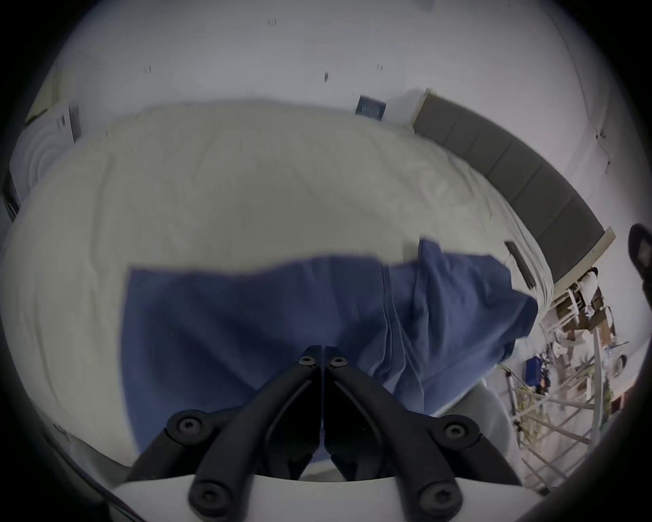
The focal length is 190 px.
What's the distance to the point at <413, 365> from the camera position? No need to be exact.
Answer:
Approx. 14 centimeters
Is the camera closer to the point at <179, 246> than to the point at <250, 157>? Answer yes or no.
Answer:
Yes
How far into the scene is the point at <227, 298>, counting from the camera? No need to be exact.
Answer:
Approx. 13 centimeters
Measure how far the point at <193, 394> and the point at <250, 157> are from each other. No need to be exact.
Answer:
Approx. 32 centimeters
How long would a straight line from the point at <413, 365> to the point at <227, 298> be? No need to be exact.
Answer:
Approx. 16 centimeters
